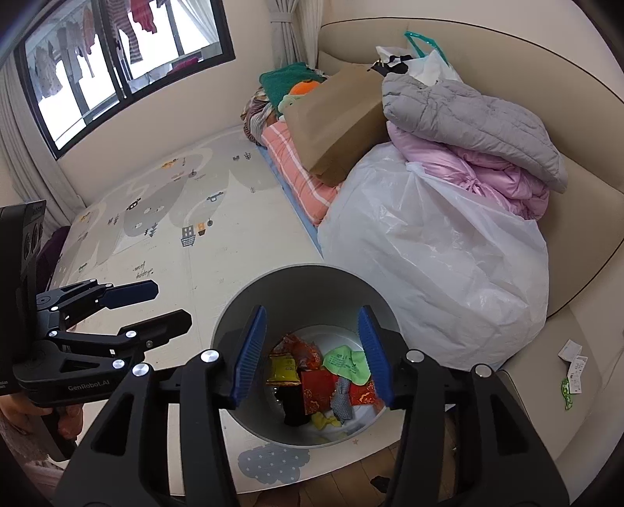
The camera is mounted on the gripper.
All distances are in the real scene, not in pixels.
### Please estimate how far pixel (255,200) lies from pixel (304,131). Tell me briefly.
Estimated: 344 mm.

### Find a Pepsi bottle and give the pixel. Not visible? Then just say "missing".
missing

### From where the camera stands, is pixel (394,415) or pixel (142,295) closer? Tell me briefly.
Looks like pixel (142,295).

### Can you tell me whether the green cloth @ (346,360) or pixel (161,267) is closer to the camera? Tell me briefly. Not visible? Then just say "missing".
Looks like the green cloth @ (346,360).

